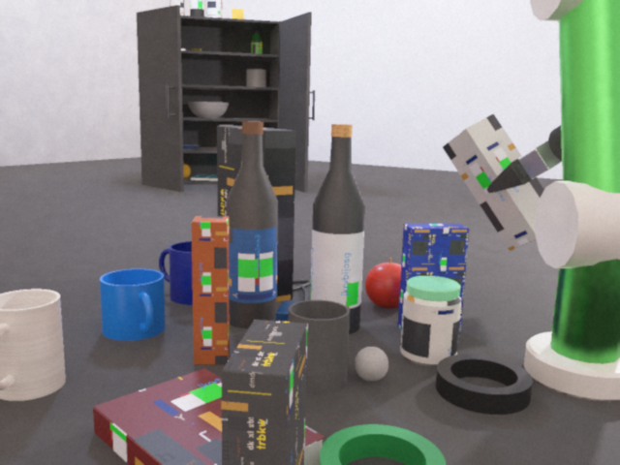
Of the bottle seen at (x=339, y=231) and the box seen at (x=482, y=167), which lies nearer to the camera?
Should be the bottle.
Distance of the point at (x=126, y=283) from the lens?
About 0.870 meters from the camera.
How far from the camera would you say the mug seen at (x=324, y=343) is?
I'd say 0.652 meters.
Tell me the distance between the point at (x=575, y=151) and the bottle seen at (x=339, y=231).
About 0.314 meters, straight-line.
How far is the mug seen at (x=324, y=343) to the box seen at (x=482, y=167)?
Approximately 0.454 meters.
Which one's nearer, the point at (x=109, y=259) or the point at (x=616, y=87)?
It looks like the point at (x=616, y=87) is nearer.
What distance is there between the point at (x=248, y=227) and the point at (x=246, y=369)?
About 0.492 meters.
